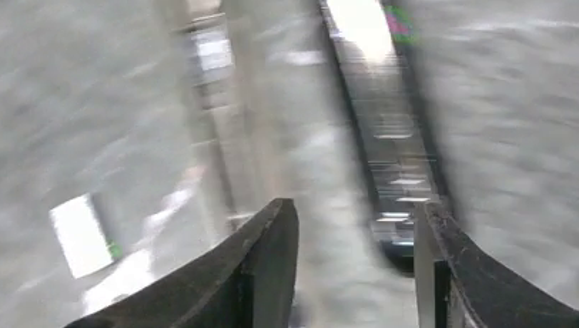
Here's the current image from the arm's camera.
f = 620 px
Input: Which is closer to where the photo was taken from, the spot at <23, 131> or the spot at <457, 241>?
Output: the spot at <457, 241>
Input: Of the spot at <320, 161> and the spot at <442, 236>, is the latter farther from the camera? Reply YES or NO.
Output: NO
Input: which one is more distant the spot at <114, 255> or the spot at <561, 221>
Output: the spot at <114, 255>
Input: i need the depth for the spot at <555, 268>
Use mm. Spell it out.
Output: two hundred fifty-two millimetres
Input: Distance of the spot at <442, 236> relative to the spot at <114, 255>? Use mm. Spell it out.
Output: two hundred eight millimetres
